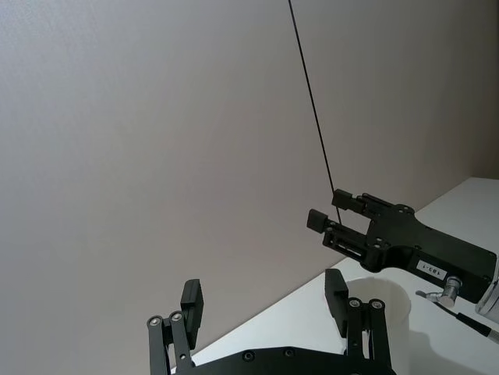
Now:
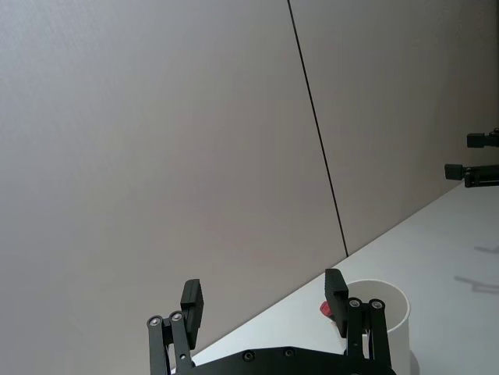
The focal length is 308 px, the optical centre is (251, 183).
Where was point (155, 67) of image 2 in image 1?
[155, 65]
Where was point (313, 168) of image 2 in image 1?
[313, 166]
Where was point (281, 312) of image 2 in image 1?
[282, 311]
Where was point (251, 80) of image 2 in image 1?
[251, 78]
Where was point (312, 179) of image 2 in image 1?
[312, 177]
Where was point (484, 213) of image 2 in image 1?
[485, 212]
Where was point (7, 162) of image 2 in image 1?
[6, 161]
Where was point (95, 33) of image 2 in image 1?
[95, 31]
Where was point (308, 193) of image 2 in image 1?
[308, 191]
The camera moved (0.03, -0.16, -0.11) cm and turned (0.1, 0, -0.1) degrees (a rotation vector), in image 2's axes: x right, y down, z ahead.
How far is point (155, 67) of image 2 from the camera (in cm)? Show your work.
In image 1: (155, 65)
Lens distortion: small
With the camera's turn undone = (155, 65) rotated by (-0.1, 0, 0.1) degrees = (155, 65)
Parallax in y = 65 - 67 = -2 px, too small to triangulate
Estimated depth ≈ 40.7 cm
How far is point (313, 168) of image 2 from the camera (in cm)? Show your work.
In image 1: (313, 166)
Lens distortion: small
With the camera's turn undone = (313, 166) rotated by (-0.1, 0, 0.1) degrees = (313, 167)
Parallax in y = 167 - 168 = -1 px, too small to triangulate
Estimated depth ≈ 54.7 cm
